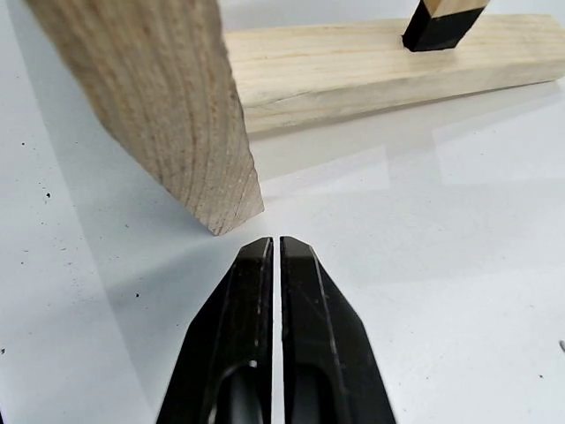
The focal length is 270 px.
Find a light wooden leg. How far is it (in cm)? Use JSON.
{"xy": [147, 59], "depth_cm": 4.0}
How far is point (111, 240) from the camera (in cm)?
11.1
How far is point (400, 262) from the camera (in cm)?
12.0
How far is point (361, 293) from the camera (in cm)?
11.4
